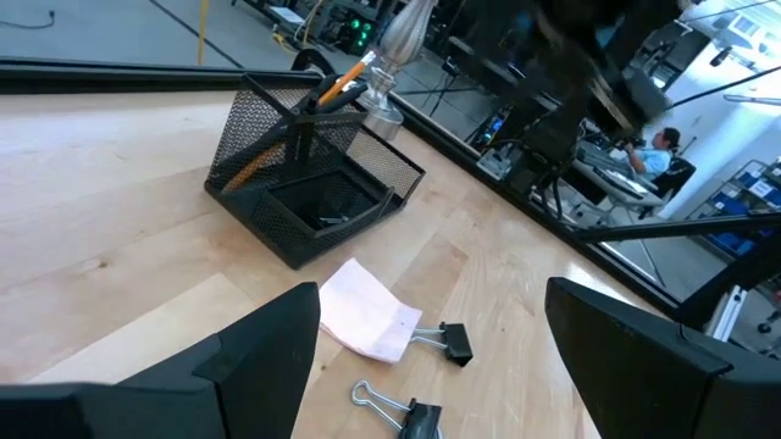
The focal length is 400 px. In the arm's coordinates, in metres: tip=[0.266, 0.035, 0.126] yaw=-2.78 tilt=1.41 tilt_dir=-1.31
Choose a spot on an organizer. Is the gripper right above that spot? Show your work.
Organizer: at (310, 183)
Going straight down, the gripper lands: below the picture
Gap right in the picture ≈ -0.034 m
Gap up in the picture ≈ 0.230 m
Picture right, in the arm's axes = (cos(yaw), sin(yaw)) = (cos(-2.78), sin(-2.78)) = (-0.935, -0.354)
Picture up, in the arm's axes = (-sin(yaw), cos(yaw)) = (0.354, -0.935)
Move = gap right × picture right + gap up × picture up = -0.034 × (-0.935, -0.354) + 0.230 × (0.354, -0.935) = (0.113, -0.203) m
Goal = tip + move = (0.266, 0.035) + (0.113, -0.203) = (0.379, -0.168) m
Length of the move = √(0.113² + (-0.203)²) = 0.232 m
Lined up (within 0.02 m)? 0.232 ≥ 0.02, so no
